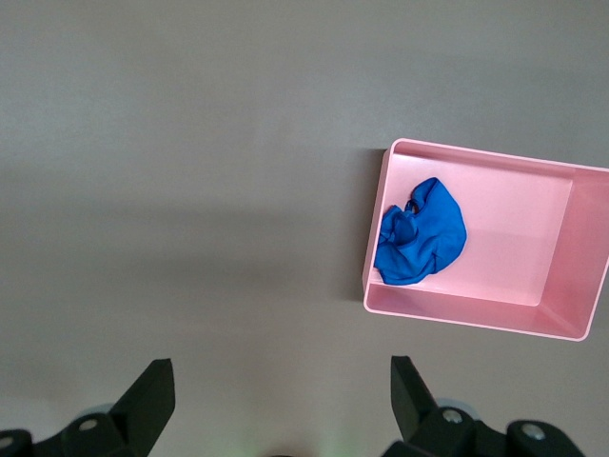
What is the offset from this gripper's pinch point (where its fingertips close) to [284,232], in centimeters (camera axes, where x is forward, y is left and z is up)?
(44.4, 2.5, 5.5)

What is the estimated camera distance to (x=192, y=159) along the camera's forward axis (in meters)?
0.591

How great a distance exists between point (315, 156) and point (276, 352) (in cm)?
34.6

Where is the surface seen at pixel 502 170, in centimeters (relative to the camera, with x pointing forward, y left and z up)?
(57.8, -31.0, 9.3)

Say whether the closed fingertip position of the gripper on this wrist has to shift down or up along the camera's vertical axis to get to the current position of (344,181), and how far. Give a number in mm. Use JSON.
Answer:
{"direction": "up", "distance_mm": 138}

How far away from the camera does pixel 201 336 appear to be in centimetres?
64.8

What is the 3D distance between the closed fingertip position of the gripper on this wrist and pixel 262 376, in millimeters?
539

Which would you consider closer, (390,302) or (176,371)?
(390,302)

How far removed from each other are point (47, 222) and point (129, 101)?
0.252 m

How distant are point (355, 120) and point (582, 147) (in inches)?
14.10

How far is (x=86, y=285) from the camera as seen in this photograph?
0.636m

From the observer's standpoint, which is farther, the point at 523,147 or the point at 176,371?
the point at 176,371

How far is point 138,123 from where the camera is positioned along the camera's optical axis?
0.583 meters

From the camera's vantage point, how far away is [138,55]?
0.564 metres

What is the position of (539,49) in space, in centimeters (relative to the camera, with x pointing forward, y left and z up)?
(54.5, -34.8, 27.1)

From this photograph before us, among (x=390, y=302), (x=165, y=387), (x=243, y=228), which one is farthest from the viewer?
(x=243, y=228)

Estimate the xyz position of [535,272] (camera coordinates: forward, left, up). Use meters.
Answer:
(0.607, -0.380, -0.071)

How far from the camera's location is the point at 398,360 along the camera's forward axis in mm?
142

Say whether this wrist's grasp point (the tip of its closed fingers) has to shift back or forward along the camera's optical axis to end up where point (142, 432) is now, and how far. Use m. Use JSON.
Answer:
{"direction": "back", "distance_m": 0.043}

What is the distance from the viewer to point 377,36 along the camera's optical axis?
548 mm

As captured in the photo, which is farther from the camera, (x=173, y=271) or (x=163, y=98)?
(x=173, y=271)

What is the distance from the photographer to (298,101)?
569 mm

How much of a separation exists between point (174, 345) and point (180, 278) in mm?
126

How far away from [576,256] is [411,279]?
24.7 cm

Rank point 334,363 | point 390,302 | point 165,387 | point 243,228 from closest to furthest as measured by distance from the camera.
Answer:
point 165,387
point 390,302
point 243,228
point 334,363

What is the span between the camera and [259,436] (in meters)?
0.682

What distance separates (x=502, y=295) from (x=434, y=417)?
59.1cm
